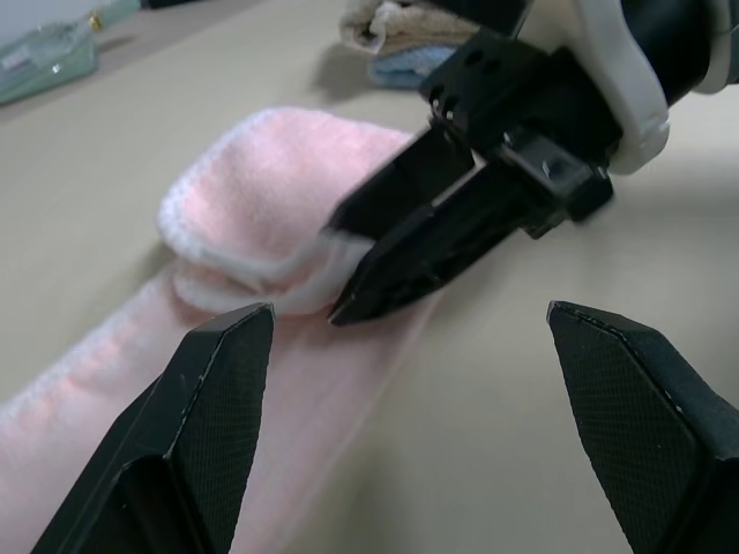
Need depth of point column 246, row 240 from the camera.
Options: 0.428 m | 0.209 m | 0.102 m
0.209 m
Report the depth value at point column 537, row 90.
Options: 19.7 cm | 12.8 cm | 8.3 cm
12.8 cm
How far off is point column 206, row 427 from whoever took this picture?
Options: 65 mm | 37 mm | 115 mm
65 mm
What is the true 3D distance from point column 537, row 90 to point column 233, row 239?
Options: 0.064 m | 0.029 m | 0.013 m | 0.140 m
0.140 m
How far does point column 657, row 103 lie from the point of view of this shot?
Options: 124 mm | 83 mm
124 mm
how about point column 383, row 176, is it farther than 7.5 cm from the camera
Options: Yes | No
Yes
